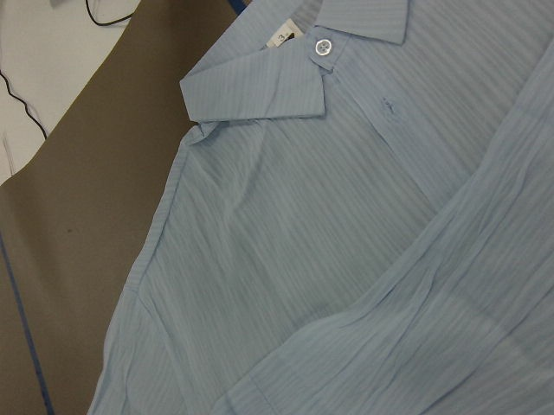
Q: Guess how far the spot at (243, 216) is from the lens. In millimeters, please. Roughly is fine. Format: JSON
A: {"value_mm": 302}
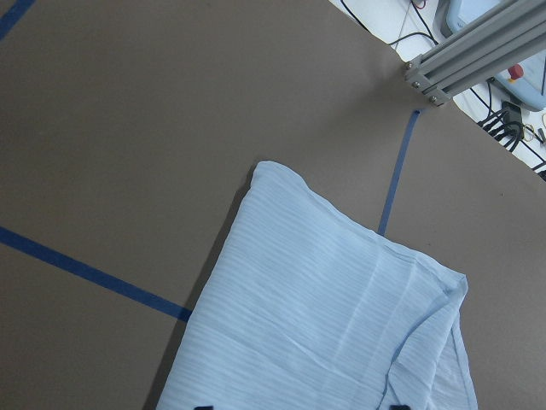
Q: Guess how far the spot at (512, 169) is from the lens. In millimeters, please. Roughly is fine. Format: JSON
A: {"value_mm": 594}
